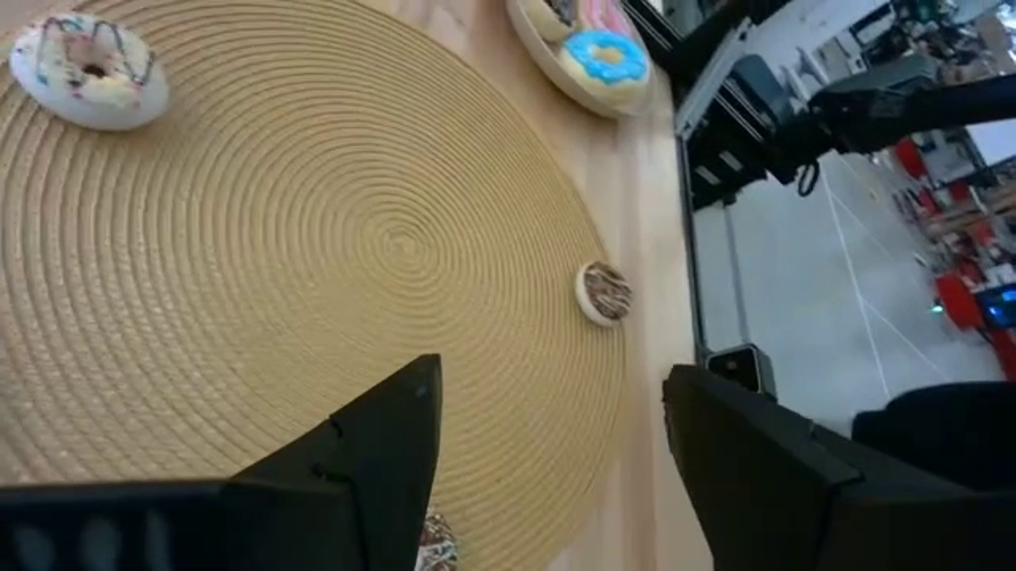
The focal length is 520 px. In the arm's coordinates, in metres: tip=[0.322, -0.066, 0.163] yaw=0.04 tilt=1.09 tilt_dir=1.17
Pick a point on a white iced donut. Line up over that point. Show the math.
White iced donut: pixel (86, 65)
Spot straight below the gripper: (302, 497)
Gap right in the picture: about -0.129 m
Gap up in the picture: about 0.146 m
Picture right, in the arm's axes = (cos(yaw), sin(yaw)) = (cos(0.04), sin(0.04)) = (0.999, 0.040)
Picture up, in the arm's axes = (-sin(yaw), cos(yaw)) = (-0.040, 0.999)
Move = gap right * picture right + gap up * picture up = -0.129 * (0.999, 0.040) + 0.146 * (-0.040, 0.999) = (-0.135, 0.141) m
New position = tip + move = (0.322, -0.066) + (-0.135, 0.141) = (0.187, 0.075) m
Length of the move = sqrt((-0.135)^2 + 0.141^2) = 0.195 m
Lined up before moving (within 0.02 m)? 0.195 >= 0.02, so no
